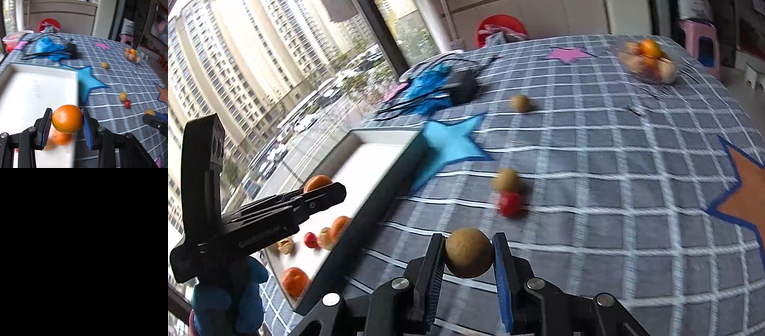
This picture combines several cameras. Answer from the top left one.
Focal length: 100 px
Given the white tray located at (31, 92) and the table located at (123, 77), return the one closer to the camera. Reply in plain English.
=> From the camera's viewpoint, the closer of the white tray located at (31, 92) and the table located at (123, 77) is the white tray.
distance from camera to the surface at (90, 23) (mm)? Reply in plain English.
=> The surface at (90, 23) lies at roughly 1380 mm from the camera.
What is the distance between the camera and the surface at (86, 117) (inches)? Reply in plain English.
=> The surface at (86, 117) is at a depth of 4 in.
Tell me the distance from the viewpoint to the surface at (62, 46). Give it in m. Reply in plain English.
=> The surface at (62, 46) lies at roughly 0.38 m from the camera.
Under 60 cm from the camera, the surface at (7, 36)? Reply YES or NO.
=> NO
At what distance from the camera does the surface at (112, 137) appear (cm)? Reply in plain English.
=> The depth of the surface at (112, 137) is 7 cm.
